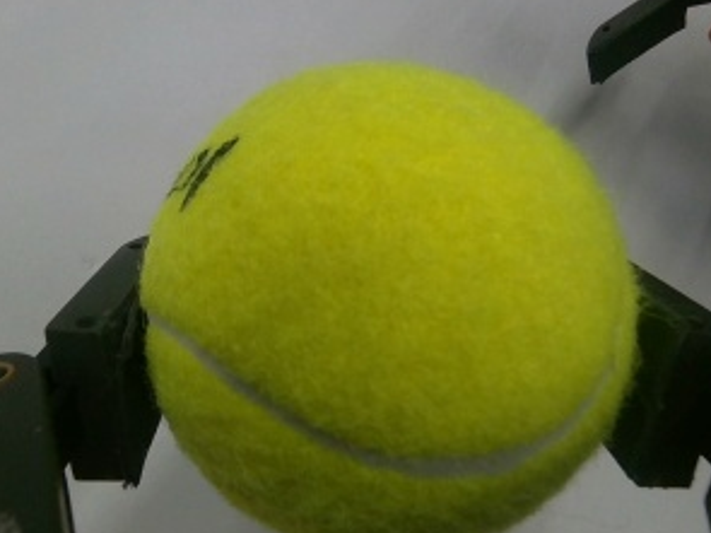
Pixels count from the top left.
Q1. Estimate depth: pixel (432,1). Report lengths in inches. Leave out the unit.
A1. 10.2

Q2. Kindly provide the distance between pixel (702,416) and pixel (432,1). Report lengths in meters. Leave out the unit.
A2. 0.236

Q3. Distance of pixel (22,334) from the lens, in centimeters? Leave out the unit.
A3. 14.8

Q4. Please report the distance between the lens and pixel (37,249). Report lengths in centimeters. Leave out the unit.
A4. 15.8

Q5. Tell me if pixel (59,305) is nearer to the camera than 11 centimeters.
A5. No.

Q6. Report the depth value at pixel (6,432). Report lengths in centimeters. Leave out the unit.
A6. 5.5

